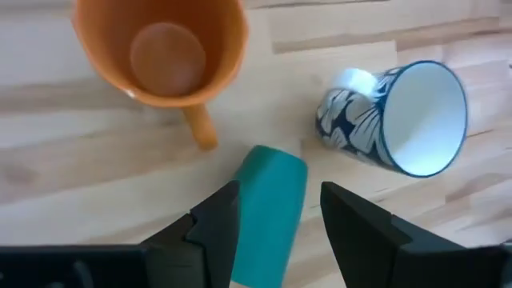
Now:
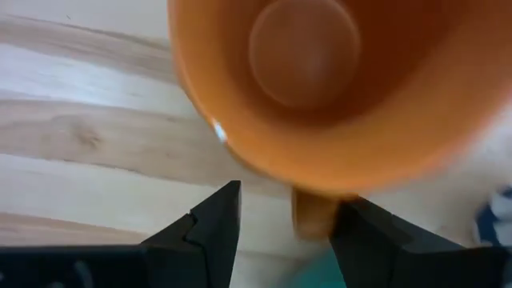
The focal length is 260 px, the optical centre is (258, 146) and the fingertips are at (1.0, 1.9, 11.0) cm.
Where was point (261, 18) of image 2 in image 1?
[134, 47]
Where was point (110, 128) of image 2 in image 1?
[41, 160]
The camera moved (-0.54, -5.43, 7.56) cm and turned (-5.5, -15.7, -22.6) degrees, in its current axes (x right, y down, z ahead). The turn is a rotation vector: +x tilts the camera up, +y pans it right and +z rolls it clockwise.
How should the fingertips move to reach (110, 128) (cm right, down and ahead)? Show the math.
In image 1: (41, 160)
Lens distortion: small
Without the rotation = (41, 160) rotated by (5.5, 15.7, 22.6) degrees = (152, 76)
Shift in y = 76 − 128 = -52 px
Pixels from centre = 76 − 146 = -70 px
Depth = (focal length × move down − pixels from centre × move ahead) ÷ shift = (260 × (-5.43) − (-70) × 7.56) ÷ (-52) = (-1411.8 − (-529.2)) ÷ (-52) = -882.6 ÷ (-52) = 17.0 cm
Right of the camera = (x − centre x) × depth ÷ focal length = (110 − 258) × 17.0 ÷ 260 = -9.7 cm
Down from the camera = (y − centre y) × depth ÷ focal length = (128 − 146) × 17.0 ÷ 260 = -1.2 cm
From the fingertips = (right, down, depth) − fingertips = (-9.7, -1.2, 17.0) − (1.0, 1.9, 11.0) = (-10.7, -3.1, 6.0) cm
Would closing now pinch that exact spot? no
